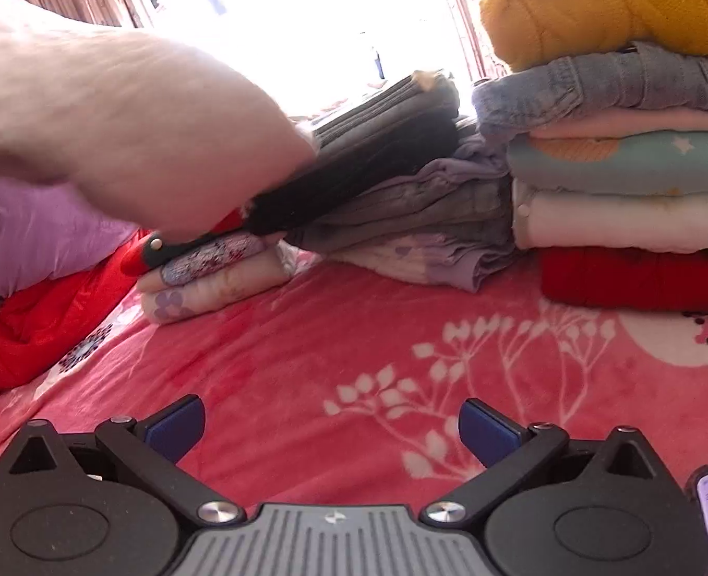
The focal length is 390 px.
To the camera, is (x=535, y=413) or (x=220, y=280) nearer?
(x=535, y=413)

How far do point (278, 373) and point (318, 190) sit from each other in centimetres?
16.4

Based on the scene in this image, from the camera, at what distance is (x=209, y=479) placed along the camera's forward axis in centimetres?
24.3

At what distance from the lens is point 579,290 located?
25.9 cm

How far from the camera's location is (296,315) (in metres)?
0.375

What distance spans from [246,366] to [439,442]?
0.625 ft

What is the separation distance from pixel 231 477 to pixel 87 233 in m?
0.608

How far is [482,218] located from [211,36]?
2.936m

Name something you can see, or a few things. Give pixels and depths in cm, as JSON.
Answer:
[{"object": "pink flowered blanket", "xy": [337, 341], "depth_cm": 32.6}]

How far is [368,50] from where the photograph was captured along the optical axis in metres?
2.872

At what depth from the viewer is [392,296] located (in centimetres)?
35.6

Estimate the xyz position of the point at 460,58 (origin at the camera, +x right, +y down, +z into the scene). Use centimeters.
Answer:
(59.5, -125.0, 179.9)

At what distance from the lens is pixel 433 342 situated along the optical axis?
0.287 metres

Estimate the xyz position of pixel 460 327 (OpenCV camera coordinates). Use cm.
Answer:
(8.2, 3.0, 29.1)

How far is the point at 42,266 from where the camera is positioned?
0.529m

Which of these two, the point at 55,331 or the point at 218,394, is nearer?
the point at 218,394

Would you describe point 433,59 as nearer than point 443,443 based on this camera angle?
No

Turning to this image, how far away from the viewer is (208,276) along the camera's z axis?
1.436 feet
